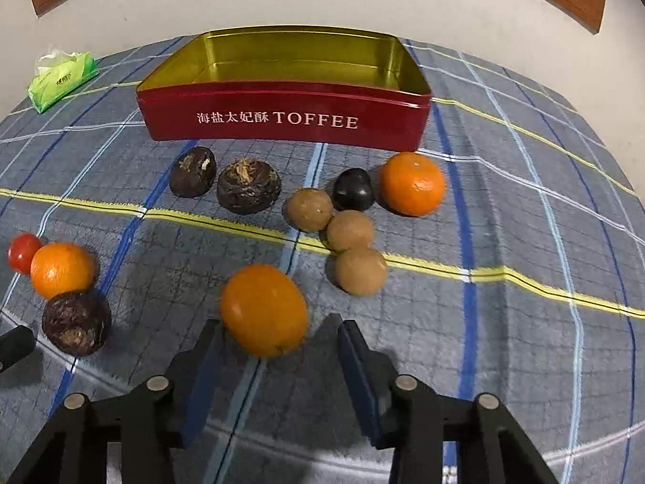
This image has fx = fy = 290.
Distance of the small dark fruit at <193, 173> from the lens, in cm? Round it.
17 cm
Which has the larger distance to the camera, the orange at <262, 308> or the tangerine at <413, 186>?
the tangerine
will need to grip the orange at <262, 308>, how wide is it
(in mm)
41 mm
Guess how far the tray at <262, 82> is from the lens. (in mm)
176 mm
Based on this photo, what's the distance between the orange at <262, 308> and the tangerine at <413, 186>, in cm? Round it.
11 cm
